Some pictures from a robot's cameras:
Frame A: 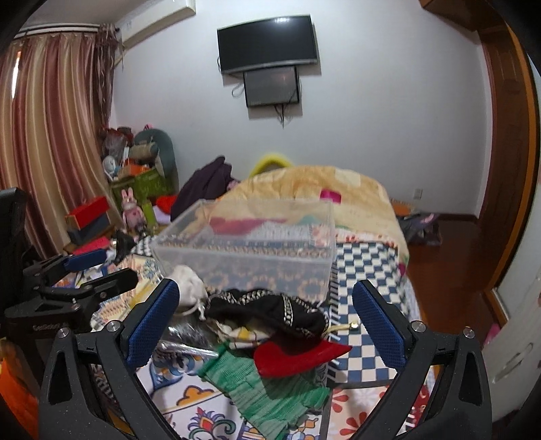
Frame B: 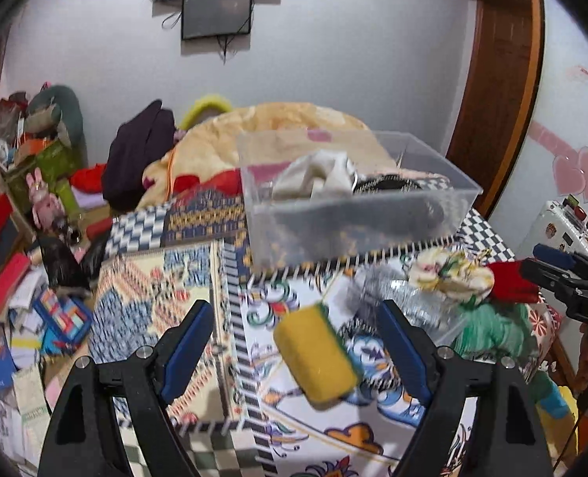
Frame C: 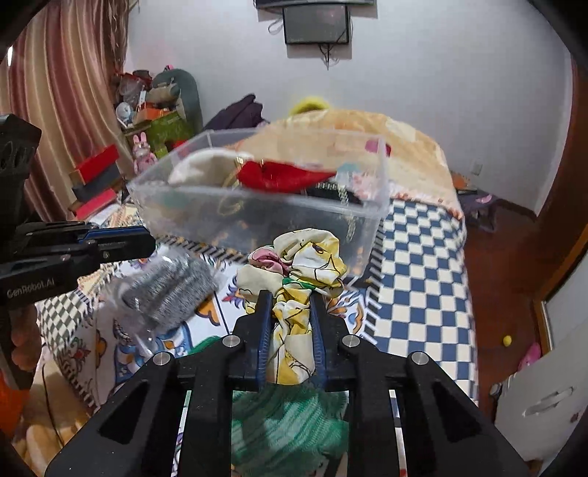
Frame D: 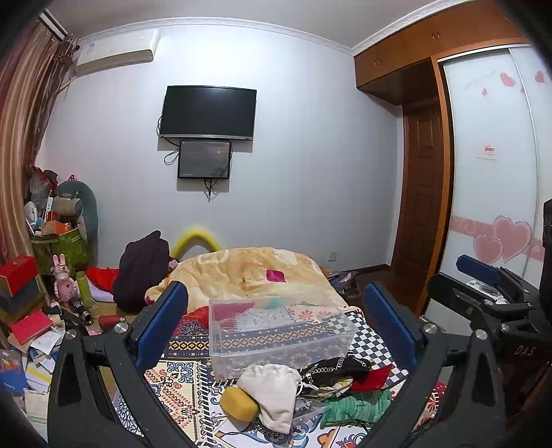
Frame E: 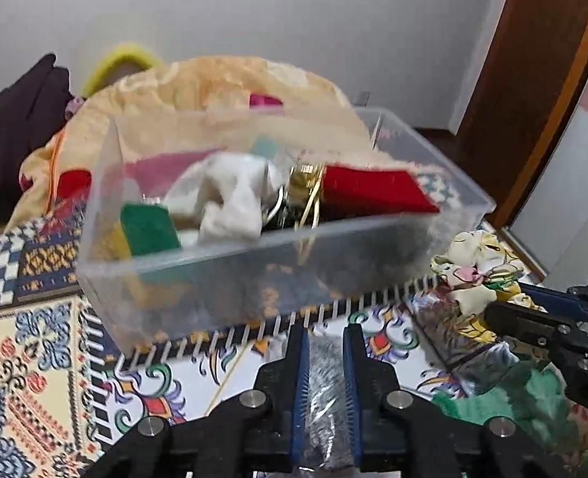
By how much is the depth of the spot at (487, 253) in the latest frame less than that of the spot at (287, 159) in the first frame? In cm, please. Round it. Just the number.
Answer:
142
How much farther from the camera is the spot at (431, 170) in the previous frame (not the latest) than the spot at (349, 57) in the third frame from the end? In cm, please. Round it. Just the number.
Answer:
67
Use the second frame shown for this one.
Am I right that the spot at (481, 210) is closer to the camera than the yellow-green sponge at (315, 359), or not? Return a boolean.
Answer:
False
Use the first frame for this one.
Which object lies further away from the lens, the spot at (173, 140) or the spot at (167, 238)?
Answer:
spot at (173, 140)
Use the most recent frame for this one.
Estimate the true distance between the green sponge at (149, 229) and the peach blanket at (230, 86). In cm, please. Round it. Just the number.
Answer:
62
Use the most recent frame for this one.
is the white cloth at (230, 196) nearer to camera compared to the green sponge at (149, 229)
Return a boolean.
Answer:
True
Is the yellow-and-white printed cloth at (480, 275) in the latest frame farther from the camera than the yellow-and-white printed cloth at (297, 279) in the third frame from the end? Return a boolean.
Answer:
True
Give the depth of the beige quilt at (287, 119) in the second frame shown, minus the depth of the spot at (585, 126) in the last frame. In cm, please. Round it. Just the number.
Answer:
-12
